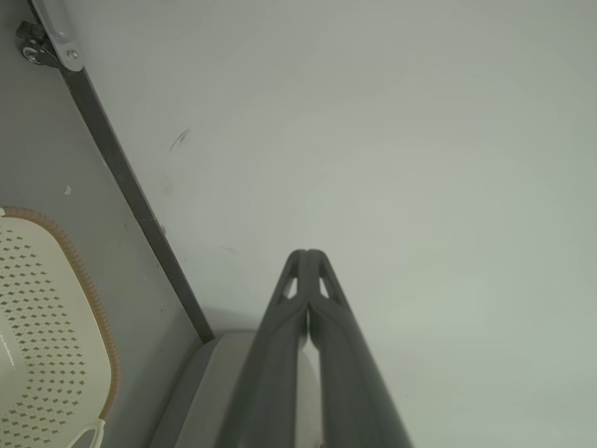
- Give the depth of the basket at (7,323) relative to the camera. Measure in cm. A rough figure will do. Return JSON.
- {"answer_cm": 39}
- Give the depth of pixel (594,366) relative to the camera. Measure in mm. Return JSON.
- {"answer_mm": 707}
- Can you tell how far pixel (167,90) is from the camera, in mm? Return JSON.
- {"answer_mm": 505}
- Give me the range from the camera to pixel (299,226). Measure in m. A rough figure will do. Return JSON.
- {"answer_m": 0.62}
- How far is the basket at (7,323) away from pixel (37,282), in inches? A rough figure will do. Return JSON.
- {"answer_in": 3}
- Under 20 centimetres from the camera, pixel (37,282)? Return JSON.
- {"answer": false}
